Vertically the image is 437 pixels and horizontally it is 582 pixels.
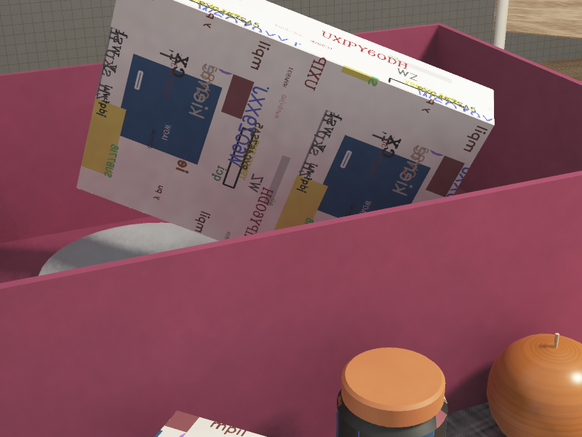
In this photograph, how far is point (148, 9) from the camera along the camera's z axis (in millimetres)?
612

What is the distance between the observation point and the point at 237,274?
500 millimetres

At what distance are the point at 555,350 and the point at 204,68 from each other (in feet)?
1.031

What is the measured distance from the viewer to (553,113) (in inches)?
30.95

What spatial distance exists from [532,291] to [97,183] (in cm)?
35.8

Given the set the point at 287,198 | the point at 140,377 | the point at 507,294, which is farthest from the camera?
the point at 287,198

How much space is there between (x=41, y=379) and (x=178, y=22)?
271 millimetres

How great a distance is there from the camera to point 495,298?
588mm

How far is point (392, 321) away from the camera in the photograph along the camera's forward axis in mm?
561

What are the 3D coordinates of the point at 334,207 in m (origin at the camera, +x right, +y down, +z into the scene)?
(0.035, -0.008, 0.691)

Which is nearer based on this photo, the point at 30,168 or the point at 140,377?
the point at 140,377

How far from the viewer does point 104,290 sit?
47.2 cm

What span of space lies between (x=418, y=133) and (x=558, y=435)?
0.760ft

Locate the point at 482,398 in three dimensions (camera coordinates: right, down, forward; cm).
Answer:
(13.9, 13.0, 62.5)

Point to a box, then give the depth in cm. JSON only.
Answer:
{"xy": [270, 119], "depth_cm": 65.1}

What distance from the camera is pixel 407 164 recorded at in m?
0.654

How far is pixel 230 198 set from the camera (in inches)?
27.71

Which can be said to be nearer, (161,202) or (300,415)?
(300,415)
